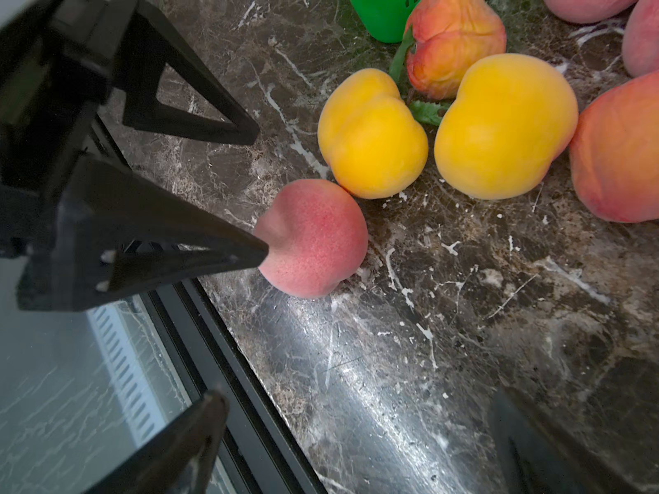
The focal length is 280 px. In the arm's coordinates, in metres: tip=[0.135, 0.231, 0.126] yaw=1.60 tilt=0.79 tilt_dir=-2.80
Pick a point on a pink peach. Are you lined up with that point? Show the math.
Pink peach: pixel (315, 237)
Going straight down, the gripper lands at: (410, 364)
Error right in the image ≈ -0.046 m
Error up in the image ≈ 0.074 m
Image right, in the arm's axes = (cos(yaw), sin(yaw)) = (cos(1.60), sin(1.60)) = (-0.029, 1.000)
Image up, in the arm's axes = (-sin(yaw), cos(yaw)) = (-1.000, -0.029)
Move = error right × image right + error up × image up = -0.046 × (-0.029, 1.000) + 0.074 × (-1.000, -0.029) = (-0.073, -0.048) m
Target = tip + move = (0.135, 0.231) + (-0.073, -0.048) = (0.062, 0.183) m
Length of the move = √((-0.073)² + (-0.048)²) = 0.087 m
Lined up (within 0.02 m)? 0.087 ≥ 0.02, so no
